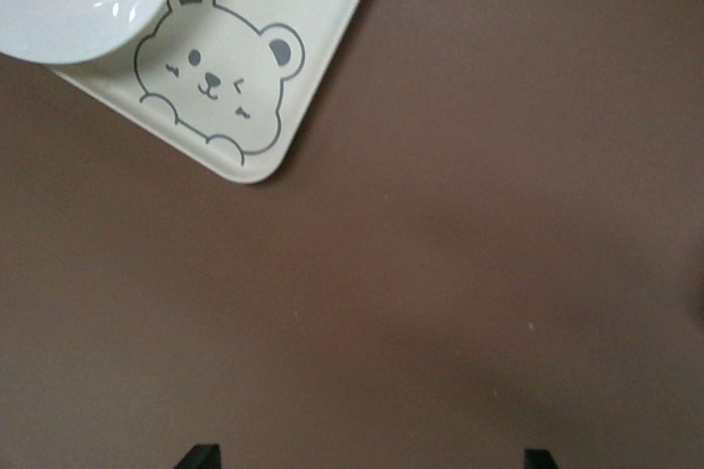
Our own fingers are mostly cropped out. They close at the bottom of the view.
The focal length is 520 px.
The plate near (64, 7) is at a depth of 355 millimeters.
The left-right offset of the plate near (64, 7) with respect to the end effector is 229 millimeters to the left.
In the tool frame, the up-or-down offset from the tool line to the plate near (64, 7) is 222 millimeters up.
